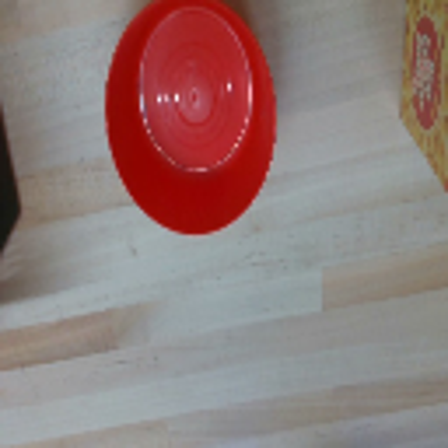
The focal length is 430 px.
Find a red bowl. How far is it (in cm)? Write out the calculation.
Position in the image: (190, 96)
Opposite edges: (106, 117), (274, 117)
Apparent span = 274 − 106 = 168 px
Real span ≈ 12.8 cm
Distance = focal length × real span ÷ apparent span = 430 × 12.8 ÷ 168 = 32.8 cm
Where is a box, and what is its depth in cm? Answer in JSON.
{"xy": [425, 82], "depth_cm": 30.5}
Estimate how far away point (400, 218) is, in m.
0.394
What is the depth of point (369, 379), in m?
0.461
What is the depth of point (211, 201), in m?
0.357
